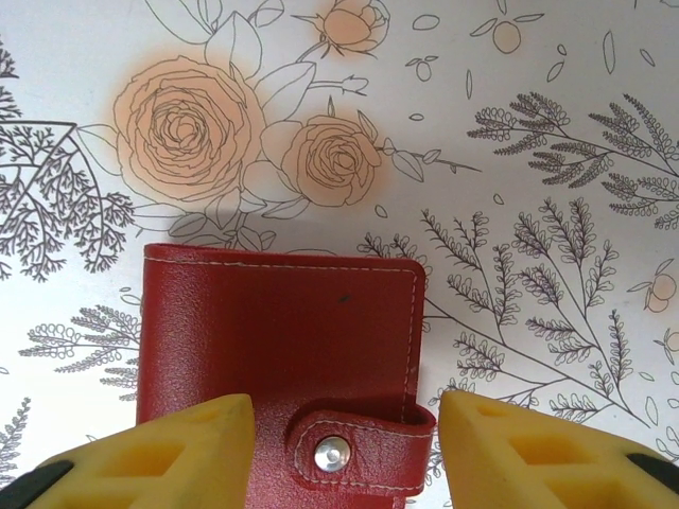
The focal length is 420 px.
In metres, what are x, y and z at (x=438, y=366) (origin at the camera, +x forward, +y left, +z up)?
(0.131, -0.031, -0.036)

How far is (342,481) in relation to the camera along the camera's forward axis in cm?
10.0

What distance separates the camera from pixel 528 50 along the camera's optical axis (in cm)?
12.6

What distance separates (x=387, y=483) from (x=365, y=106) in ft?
0.330

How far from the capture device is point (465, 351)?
13.2cm

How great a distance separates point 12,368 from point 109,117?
0.075 metres

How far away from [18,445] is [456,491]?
0.391ft

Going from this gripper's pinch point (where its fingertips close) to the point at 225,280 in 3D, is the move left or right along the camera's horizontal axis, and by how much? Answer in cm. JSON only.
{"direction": "left", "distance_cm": 2.8}

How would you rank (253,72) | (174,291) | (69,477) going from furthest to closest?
(253,72) → (174,291) → (69,477)

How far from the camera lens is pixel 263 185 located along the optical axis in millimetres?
119

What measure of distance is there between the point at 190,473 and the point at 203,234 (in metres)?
0.071

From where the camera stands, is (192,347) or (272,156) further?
(272,156)

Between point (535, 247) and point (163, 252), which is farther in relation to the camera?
point (535, 247)

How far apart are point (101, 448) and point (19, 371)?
68 millimetres

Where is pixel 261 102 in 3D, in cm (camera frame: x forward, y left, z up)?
(11.6, 2.3, 4.3)

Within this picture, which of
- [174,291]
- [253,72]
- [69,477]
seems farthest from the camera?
[253,72]

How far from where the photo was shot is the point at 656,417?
145mm

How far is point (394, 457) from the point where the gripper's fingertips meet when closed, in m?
0.017

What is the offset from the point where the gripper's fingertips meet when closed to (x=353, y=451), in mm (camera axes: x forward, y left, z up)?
(5, -1, -11)

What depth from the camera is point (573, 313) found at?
137 mm

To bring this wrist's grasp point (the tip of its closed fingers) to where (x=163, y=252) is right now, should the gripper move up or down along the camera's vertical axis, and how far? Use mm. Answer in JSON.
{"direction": "up", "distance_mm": 36}

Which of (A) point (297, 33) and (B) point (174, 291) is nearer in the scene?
(B) point (174, 291)

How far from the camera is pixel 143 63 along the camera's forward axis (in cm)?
11.1

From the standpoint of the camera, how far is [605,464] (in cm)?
6.0

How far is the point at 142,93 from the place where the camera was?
0.112 m

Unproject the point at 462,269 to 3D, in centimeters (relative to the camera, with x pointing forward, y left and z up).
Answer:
(12.9, -3.7, -0.5)

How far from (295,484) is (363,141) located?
0.309 ft
